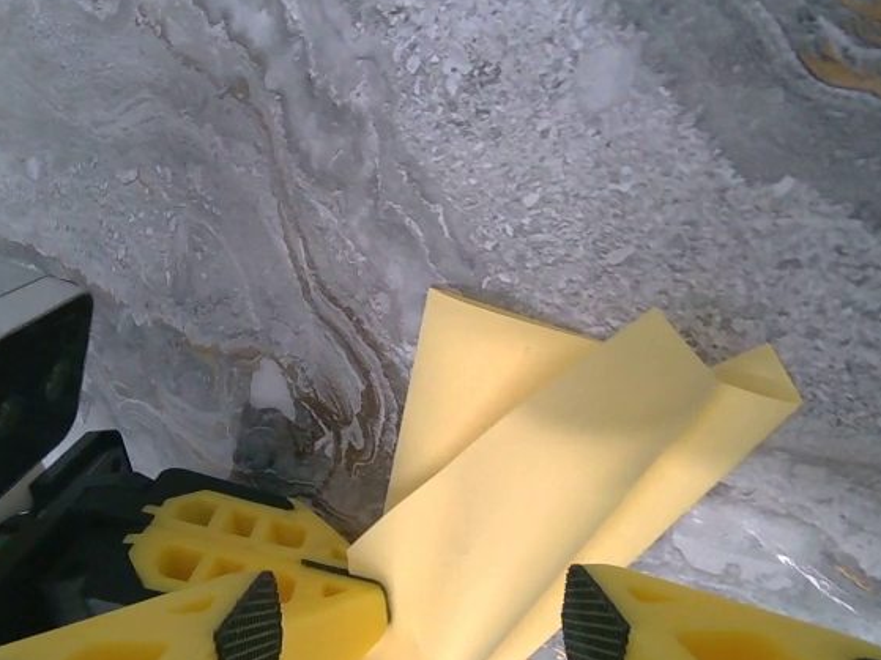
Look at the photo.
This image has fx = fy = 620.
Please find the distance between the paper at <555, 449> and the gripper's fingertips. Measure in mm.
51 millimetres

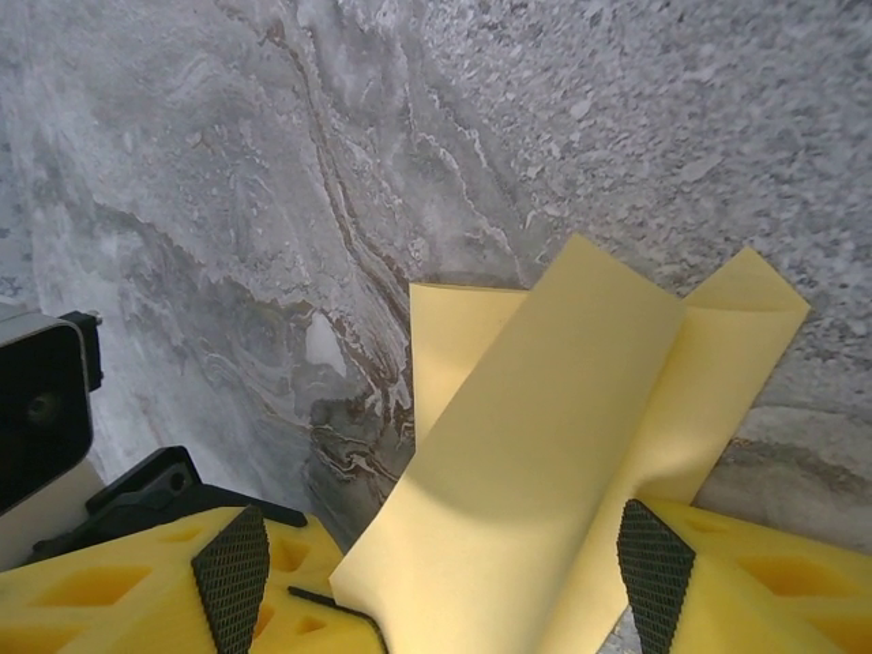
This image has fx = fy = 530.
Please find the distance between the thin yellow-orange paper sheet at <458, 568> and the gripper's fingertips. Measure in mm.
13 millimetres

